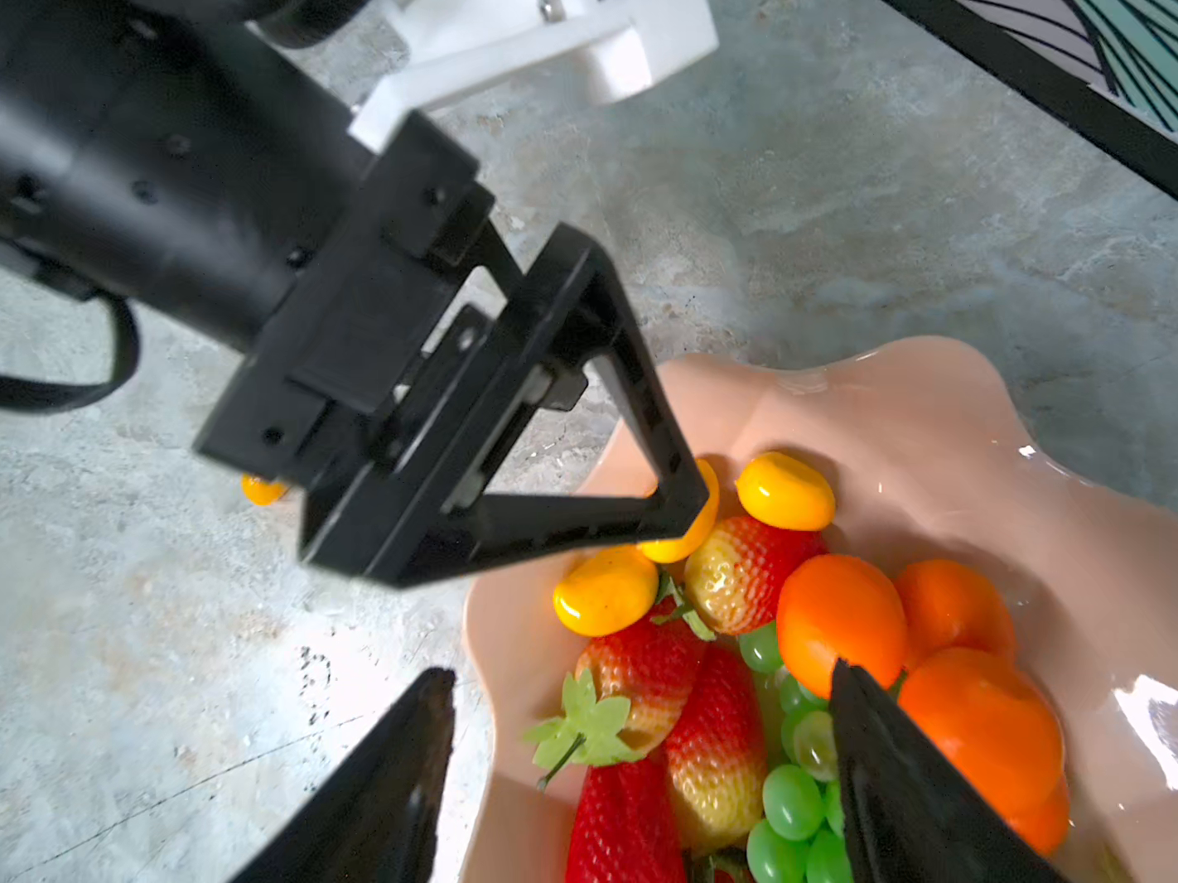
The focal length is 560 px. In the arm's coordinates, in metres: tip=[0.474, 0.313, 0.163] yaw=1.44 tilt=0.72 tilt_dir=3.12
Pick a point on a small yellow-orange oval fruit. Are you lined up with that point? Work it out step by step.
Small yellow-orange oval fruit: pixel (607, 591)
Going straight down, the gripper lands at: (659, 612)
Offset right in the picture ≈ -0.018 m
Offset up in the picture ≈ 0.008 m
Picture right, in the arm's axes = (cos(yaw), sin(yaw)) = (cos(1.44), sin(1.44)) = (0.130, 0.991)
Picture up, in the arm's axes = (-sin(yaw), cos(yaw)) = (-0.991, 0.130)
Move = offset right × picture right + offset up × picture up = -0.018 × (0.130, 0.991) + 0.008 × (-0.991, 0.130) = (-0.010, -0.017) m
New position = tip + move = (0.474, 0.313) + (-0.010, -0.017) = (0.464, 0.296) m
Distance to move = √((-0.010)² + (-0.017)²) = 0.01972 m
Lined up (within 0.02 m)? 0.01972 < 0.02, so yes
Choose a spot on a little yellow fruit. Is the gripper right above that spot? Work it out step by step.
Little yellow fruit: pixel (784, 494)
Going straight down, the gripper lands at: (659, 612)
Offset right in the picture ≈ 0.044 m
Offset up in the picture ≈ 0.039 m
Picture right, in the arm's axes = (cos(yaw), sin(yaw)) = (cos(1.44), sin(1.44)) = (0.130, 0.991)
Picture up, in the arm's axes = (-sin(yaw), cos(yaw)) = (-0.991, 0.130)
Move = offset right × picture right + offset up × picture up = 0.044 × (0.130, 0.991) + 0.039 × (-0.991, 0.130) = (-0.033, 0.049) m
New position = tip + move = (0.474, 0.313) + (-0.033, 0.049) = (0.441, 0.362) m
Distance to move = √((-0.033)² + 0.049²) = 0.059 m
Lined up (within 0.02 m)? 0.059 ≥ 0.02, so no
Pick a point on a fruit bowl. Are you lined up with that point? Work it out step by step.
Fruit bowl: pixel (1126, 591)
Going straight down, the gripper lands at: (659, 612)
Offset right in the picture ≈ 0.148 m
Offset up in the picture ≈ 0.010 m
Picture right, in the arm's axes = (cos(yaw), sin(yaw)) = (cos(1.44), sin(1.44)) = (0.130, 0.991)
Picture up, in the arm's axes = (-sin(yaw), cos(yaw)) = (-0.991, 0.130)
Move = offset right × picture right + offset up × picture up = 0.148 × (0.130, 0.991) + 0.010 × (-0.991, 0.130) = (0.009, 0.148) m
New position = tip + move = (0.474, 0.313) + (0.009, 0.148) = (0.483, 0.461) m
Distance to move = √(0.009² + 0.148²) = 0.148 m
Lined up (within 0.02 m)? 0.148 ≥ 0.02, so no
